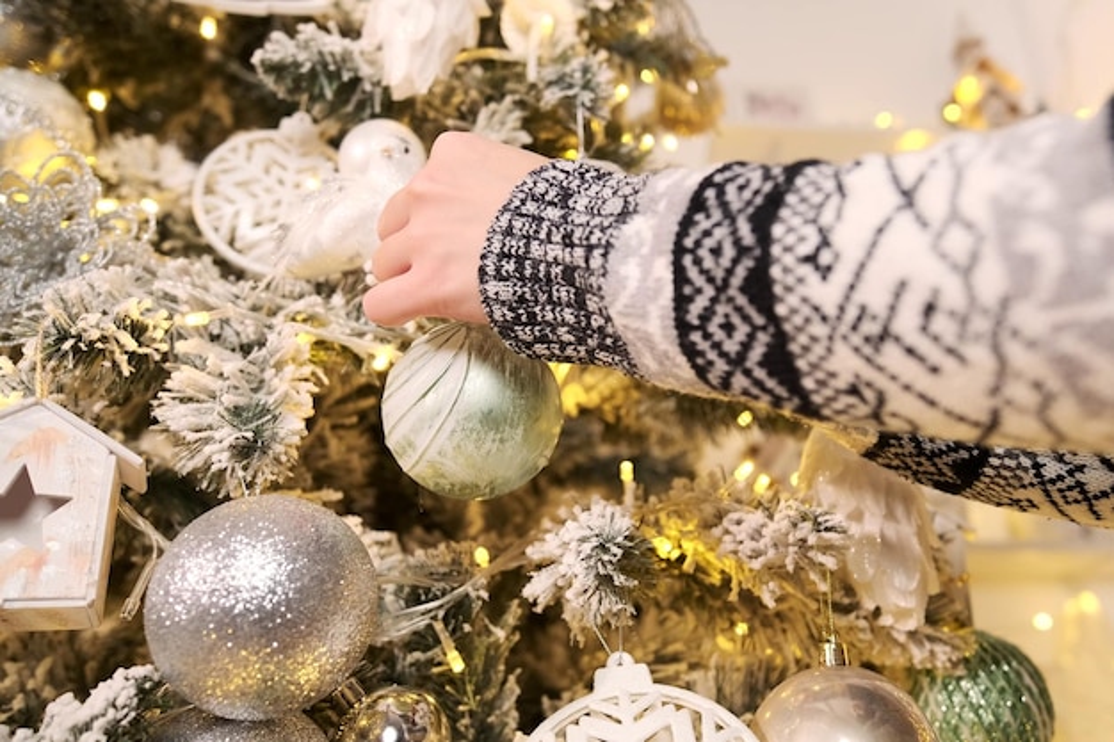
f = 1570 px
teleop here, will the silver christmas ball ornament @ (260,607) fit between the pads at 5 cm open?
(A) Yes
(B) No
B
Which of the white snowflake ornament @ (258,189) and the silver christmas ball ornament @ (260,607) is at the front, depth-wise?
(A) the silver christmas ball ornament
(B) the white snowflake ornament
A
